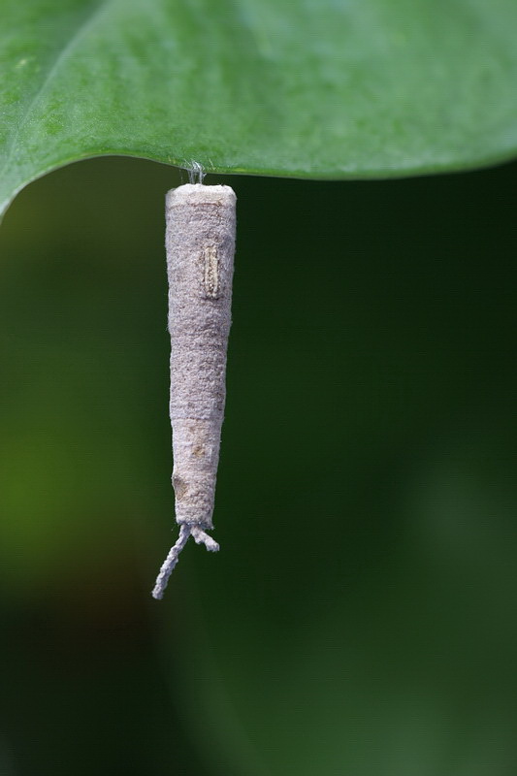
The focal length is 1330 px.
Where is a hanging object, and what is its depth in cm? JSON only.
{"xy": [196, 353], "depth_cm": 10.0}
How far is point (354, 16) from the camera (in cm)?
11.1
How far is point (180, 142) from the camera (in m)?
0.100
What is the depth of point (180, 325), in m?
0.101
